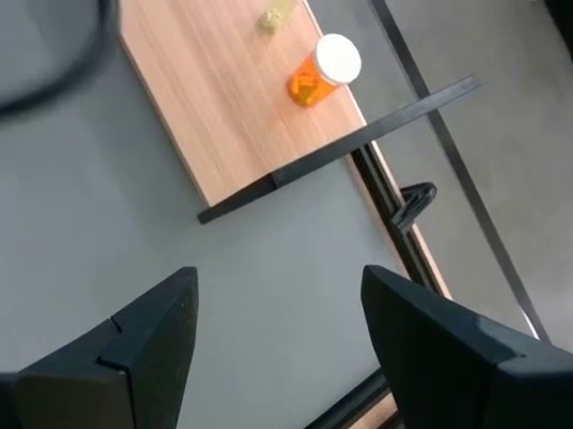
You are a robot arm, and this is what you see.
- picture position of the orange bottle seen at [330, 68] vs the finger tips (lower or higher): Higher
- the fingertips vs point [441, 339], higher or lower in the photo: Higher
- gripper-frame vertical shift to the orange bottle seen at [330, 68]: 5.6 centimeters up
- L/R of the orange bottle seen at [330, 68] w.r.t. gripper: Right
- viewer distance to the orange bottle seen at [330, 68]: 34.4 centimeters
